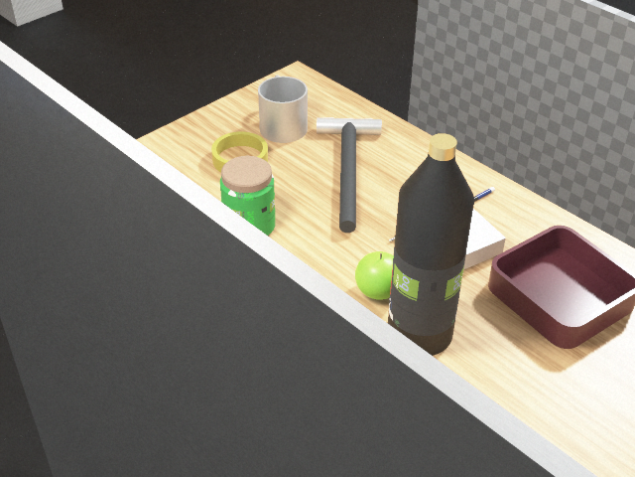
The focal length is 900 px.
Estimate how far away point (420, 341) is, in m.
1.153
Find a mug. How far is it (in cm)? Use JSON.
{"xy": [283, 115], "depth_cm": 148.4}
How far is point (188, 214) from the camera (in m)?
0.803
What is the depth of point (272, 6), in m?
3.624
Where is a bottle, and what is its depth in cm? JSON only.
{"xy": [431, 247], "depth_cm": 104.5}
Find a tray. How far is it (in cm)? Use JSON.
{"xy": [563, 285], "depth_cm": 126.7}
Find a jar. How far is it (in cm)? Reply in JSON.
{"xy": [250, 191], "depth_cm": 127.0}
